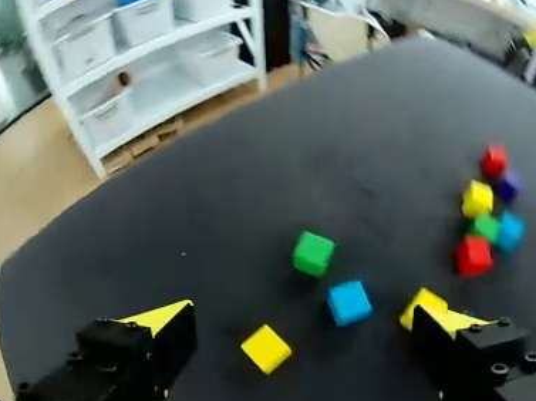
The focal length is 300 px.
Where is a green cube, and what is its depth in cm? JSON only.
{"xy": [312, 253], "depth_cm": 28.2}
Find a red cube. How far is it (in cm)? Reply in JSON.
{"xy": [474, 253], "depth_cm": 27.6}
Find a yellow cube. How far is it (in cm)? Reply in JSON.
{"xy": [268, 350], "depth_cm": 22.4}
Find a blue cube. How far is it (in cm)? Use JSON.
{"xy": [347, 300], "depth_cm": 25.2}
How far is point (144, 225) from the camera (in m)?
0.33
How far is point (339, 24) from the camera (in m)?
1.21
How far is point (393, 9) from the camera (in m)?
2.60
